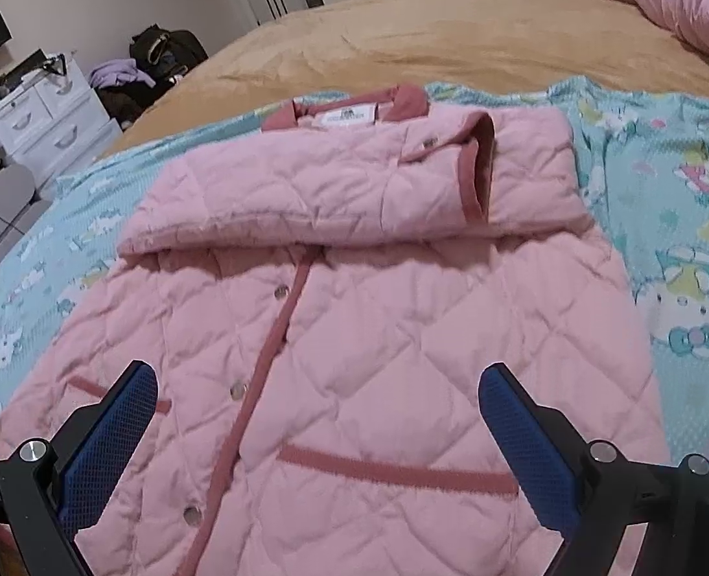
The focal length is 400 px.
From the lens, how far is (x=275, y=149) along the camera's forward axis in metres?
0.40

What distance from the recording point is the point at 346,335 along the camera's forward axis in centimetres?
28.2

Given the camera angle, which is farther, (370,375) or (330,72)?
(330,72)

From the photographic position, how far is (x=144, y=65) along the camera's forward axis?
1.82 meters

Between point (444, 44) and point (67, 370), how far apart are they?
2.830ft

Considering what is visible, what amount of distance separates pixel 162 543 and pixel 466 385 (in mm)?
222

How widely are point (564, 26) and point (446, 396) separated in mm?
912

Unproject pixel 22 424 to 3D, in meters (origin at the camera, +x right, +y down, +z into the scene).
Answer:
(-0.314, 0.142, 0.267)

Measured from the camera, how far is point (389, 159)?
348 millimetres

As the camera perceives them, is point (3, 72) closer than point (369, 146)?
No

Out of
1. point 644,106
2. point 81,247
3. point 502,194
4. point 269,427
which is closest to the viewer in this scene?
point 269,427

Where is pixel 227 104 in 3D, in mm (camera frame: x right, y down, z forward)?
(-280, -408, 788)

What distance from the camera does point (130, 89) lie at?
4.995 feet

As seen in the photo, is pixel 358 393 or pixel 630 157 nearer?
pixel 358 393

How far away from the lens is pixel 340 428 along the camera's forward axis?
23.3cm

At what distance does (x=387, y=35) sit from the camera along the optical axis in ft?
2.79

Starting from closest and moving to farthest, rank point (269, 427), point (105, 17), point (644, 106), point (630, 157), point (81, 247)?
point (269, 427)
point (630, 157)
point (644, 106)
point (81, 247)
point (105, 17)

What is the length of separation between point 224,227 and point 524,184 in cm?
27.1

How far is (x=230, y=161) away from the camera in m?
0.41

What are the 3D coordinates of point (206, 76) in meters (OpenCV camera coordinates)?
(-0.456, -0.659, 1.055)

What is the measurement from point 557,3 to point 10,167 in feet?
6.39

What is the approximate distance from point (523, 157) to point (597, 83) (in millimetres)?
327

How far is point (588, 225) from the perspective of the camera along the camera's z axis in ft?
0.95
